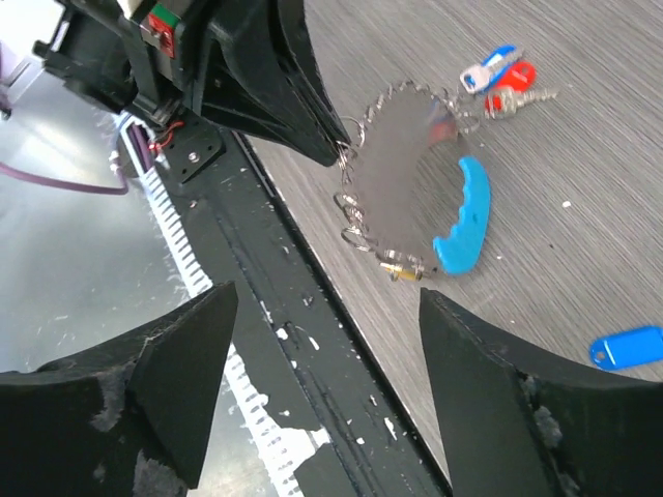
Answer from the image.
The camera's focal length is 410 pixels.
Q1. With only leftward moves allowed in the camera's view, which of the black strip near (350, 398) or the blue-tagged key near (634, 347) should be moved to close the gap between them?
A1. The blue-tagged key

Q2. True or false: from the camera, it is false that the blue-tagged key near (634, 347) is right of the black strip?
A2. False

